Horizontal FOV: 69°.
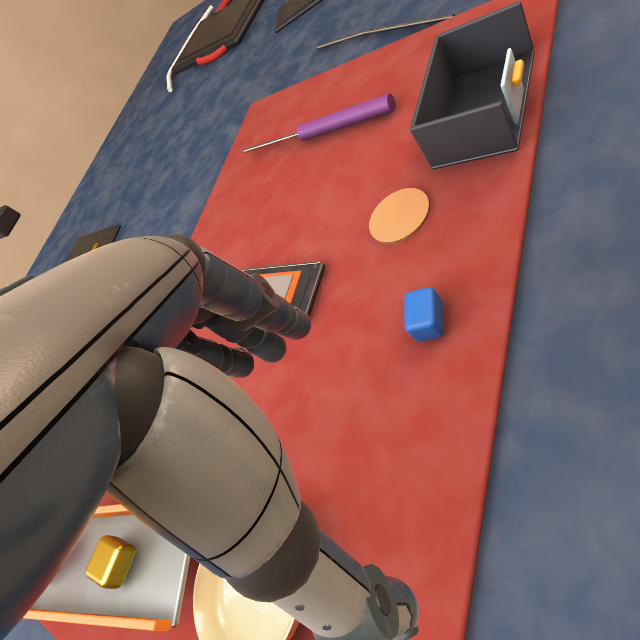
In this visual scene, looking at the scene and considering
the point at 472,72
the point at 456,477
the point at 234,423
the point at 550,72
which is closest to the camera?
the point at 234,423

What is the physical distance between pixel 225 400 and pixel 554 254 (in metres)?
0.37

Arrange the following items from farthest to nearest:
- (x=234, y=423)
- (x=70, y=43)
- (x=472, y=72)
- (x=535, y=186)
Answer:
(x=70, y=43), (x=472, y=72), (x=535, y=186), (x=234, y=423)

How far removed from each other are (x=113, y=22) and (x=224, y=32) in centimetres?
132.0

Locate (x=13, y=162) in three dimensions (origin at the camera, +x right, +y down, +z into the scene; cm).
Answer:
(-114.6, -58.9, 172.8)

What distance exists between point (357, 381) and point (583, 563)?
0.21 m

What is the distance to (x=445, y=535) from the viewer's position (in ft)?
1.07

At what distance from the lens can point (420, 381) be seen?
393 millimetres

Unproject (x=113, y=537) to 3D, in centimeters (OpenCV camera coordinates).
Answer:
(-18.6, 19.6, 41.6)

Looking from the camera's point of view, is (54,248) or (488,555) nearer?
(488,555)

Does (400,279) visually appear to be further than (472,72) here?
No

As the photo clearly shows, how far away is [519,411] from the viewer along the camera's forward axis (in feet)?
1.13

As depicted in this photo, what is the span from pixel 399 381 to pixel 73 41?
219.9cm

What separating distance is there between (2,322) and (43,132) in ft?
7.07

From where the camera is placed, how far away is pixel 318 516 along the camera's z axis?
39.0 centimetres

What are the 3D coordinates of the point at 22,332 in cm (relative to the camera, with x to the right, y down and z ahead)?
(-4.4, 0.2, 6.8)

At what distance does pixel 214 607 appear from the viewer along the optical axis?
1.261 ft

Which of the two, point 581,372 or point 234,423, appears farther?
point 581,372

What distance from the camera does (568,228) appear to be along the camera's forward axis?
389 millimetres

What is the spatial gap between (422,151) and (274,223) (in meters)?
0.23

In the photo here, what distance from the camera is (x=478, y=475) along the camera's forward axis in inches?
13.09

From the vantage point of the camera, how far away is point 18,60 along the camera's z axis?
1.74 m

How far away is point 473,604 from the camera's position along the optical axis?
305 mm
